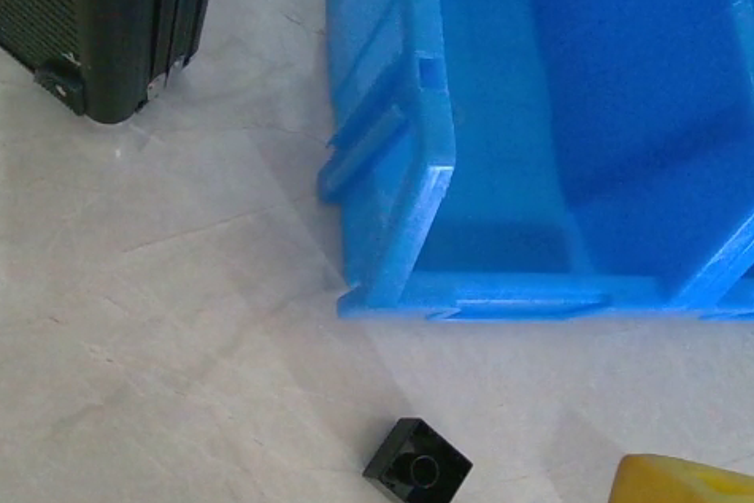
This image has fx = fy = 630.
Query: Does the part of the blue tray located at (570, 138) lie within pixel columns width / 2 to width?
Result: yes
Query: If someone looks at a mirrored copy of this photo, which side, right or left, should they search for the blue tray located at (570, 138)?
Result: left
